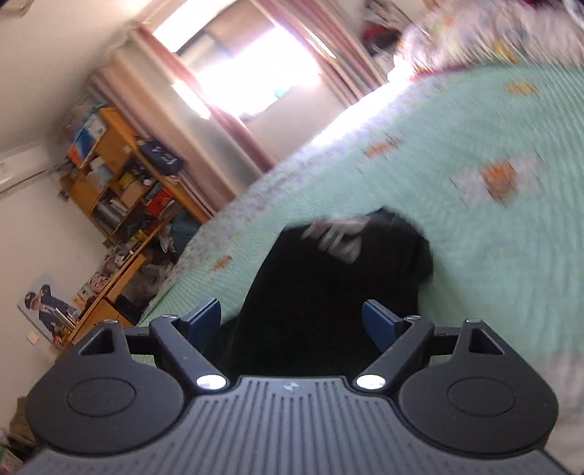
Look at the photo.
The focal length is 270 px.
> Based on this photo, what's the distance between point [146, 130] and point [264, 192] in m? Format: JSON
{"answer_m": 1.72}
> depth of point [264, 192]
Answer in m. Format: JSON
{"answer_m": 1.26}
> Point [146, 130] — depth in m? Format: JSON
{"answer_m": 2.15}
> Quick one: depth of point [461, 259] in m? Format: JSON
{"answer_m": 0.25}
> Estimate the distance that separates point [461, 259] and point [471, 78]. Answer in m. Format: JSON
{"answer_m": 0.72}
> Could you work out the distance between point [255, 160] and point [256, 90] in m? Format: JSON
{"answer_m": 0.74}
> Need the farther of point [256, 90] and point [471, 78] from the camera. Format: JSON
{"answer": "point [256, 90]"}
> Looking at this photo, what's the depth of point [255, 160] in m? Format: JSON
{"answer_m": 2.34}
